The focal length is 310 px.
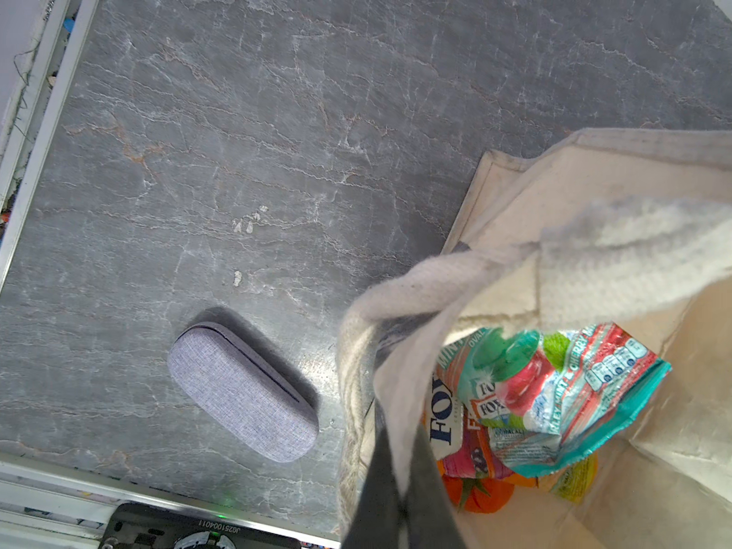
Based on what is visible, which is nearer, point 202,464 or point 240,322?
point 240,322

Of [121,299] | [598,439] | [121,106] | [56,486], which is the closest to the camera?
[598,439]

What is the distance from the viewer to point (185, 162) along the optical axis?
0.951ft

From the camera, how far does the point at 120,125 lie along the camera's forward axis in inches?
11.05

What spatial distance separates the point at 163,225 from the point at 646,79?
514 millimetres

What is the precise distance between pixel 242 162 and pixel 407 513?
295 mm

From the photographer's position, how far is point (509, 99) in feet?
0.981

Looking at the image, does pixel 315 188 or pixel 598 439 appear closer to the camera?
pixel 598 439

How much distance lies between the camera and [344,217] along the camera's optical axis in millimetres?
310

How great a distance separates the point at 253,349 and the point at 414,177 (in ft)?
0.760

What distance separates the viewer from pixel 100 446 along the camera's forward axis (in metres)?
0.335

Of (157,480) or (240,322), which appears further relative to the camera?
(157,480)

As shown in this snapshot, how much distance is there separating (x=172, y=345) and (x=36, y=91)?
0.739 feet

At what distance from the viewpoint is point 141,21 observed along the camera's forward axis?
26.7 centimetres

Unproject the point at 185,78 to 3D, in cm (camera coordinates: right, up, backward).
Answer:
(-15.1, 15.6, -27.6)

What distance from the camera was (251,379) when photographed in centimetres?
29.8

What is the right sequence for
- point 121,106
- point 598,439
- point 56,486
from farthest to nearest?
point 56,486 → point 121,106 → point 598,439

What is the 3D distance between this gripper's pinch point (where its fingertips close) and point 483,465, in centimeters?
17.6

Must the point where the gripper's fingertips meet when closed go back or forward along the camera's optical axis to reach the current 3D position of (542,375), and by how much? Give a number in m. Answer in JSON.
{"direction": "forward", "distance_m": 0.098}

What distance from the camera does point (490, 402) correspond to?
207 millimetres

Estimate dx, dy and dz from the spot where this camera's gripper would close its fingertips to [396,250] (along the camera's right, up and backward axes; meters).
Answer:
(0.025, 0.073, -0.226)

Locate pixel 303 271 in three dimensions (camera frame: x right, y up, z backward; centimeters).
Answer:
(-6.0, 0.3, -31.7)

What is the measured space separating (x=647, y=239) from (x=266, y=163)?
11.55 inches

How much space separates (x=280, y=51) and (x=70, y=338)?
309 millimetres

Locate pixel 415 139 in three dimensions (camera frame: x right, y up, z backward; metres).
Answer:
(0.050, 0.125, -0.300)

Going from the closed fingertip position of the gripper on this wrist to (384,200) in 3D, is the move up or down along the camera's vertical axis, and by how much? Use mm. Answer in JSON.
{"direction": "up", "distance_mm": 119}

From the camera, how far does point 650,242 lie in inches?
2.26
